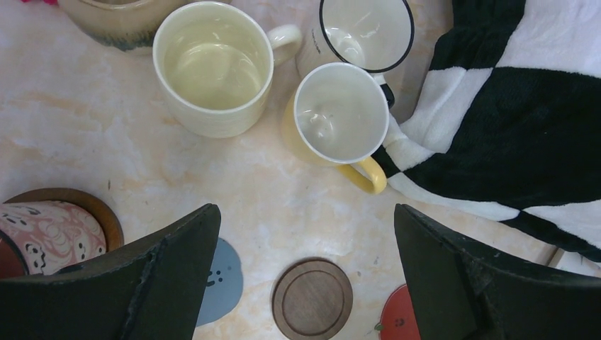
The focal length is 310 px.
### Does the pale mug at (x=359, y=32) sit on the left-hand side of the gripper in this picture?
nope

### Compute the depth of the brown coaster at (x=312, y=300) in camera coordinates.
32.7 cm

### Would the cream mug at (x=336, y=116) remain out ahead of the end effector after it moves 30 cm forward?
nope

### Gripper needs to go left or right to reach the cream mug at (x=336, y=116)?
right

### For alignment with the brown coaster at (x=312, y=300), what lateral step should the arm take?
0.7 cm right

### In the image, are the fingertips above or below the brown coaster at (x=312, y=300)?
above

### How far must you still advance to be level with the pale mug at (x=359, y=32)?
24.8 cm

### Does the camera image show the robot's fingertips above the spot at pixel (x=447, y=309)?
yep

